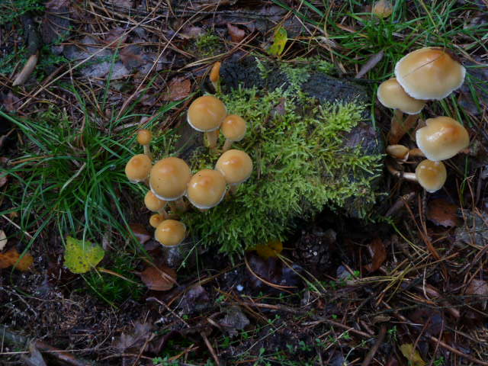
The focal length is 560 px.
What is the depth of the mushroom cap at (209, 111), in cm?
54.4
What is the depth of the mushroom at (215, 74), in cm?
65.5
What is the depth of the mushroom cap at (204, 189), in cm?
50.0
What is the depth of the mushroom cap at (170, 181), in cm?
55.3
